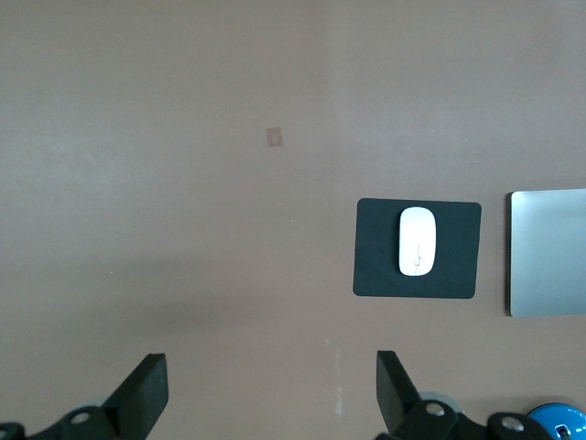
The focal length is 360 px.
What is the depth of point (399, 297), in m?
0.597
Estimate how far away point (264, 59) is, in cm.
55.9
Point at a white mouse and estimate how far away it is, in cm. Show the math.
Location: (417, 220)
Edge pixels: (417, 207), (417, 275)
Size in pixels = 275 - 207 = 68 px
Physical size ≈ 11.2 cm
Distance = focal length × physical size / size in pixels = 360 × 11.2 / 68 = 59.3 cm
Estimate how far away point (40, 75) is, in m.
0.554
